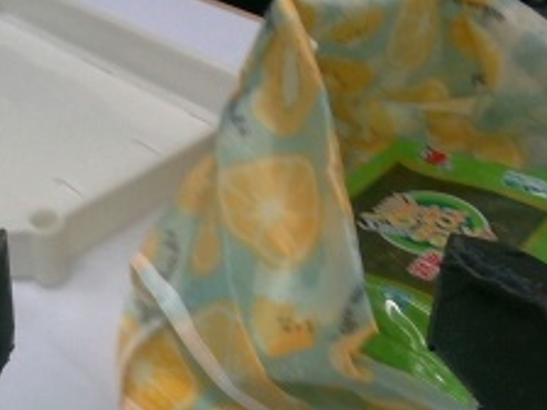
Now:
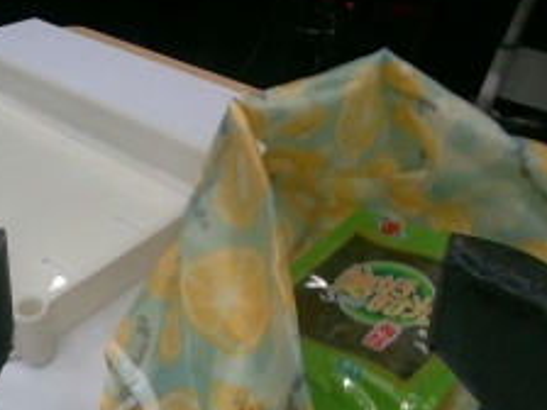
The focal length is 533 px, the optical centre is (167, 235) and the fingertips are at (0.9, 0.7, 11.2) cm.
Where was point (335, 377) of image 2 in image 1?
[379, 305]
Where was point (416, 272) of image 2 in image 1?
[464, 203]
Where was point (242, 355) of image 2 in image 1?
[287, 269]
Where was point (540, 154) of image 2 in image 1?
out of view
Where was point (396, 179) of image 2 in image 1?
[443, 106]
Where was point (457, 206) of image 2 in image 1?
[510, 137]
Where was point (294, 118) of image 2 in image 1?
[347, 18]
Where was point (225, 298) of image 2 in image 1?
[267, 209]
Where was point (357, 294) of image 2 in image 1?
[400, 223]
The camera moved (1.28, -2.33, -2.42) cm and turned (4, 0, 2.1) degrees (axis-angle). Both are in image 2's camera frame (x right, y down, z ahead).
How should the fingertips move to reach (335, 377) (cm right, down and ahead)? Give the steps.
In image 1: (379, 305)
Lens distortion: small
With the camera's turn undone = (379, 305) rotated by (-4, 0, -2.1) degrees = (385, 335)
Parallax in x = 385 - 335 = 50 px
Pixels from centre = 385 - 167 = 218 px
Depth = (focal length * move right - pixels from centre * move ahead) / parallax = (533 * 1.28 - 218 * (-2.42)) / 50 = (682.24 - (-527.56)) / 50 = 1209.8 / 50 = 24.2 cm
Right of the camera = (x - centre x) * depth / focal length = (335 - 167) * 24.2 / 533 = 7.6 cm
Down from the camera = (y - centre y) * depth / focal length = (377 - 235) * 24.2 / 533 = 6.4 cm
Offset = (right, down, depth) - fingertips = (7.6, 6.4, 24.2) - (0.9, 0.7, 11.2) = (6.7, 5.7, 13.0) cm
Is that point where the fingertips would close? no
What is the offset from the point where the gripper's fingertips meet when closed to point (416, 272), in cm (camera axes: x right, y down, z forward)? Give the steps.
In image 1: (464, 203)
Lens distortion: small
With the camera's turn undone = (464, 203) rotated by (-4, 0, -2.1) degrees = (463, 229)
Parallax in x = 463 - 416 = 47 px
Pixels from centre = 463 - 167 = 296 px
Depth = (focal length * move right - pixels from centre * move ahead) / parallax = (533 * 1.28 - 296 * (-2.42)) / 47 = (682.24 - (-716.32)) / 47 = 1398.56 / 47 = 29.8 cm
Right of the camera = (x - centre x) * depth / focal length = (416 - 167) * 29.8 / 533 = 13.9 cm
Down from the camera = (y - centre y) * depth / focal length = (272 - 235) * 29.8 / 533 = 2.1 cm
Offset = (right, down, depth) - fingertips = (13.9, 2.1, 29.8) - (0.9, 0.7, 11.2) = (13.0, 1.4, 18.6) cm
Is that point where the fingertips would close? no
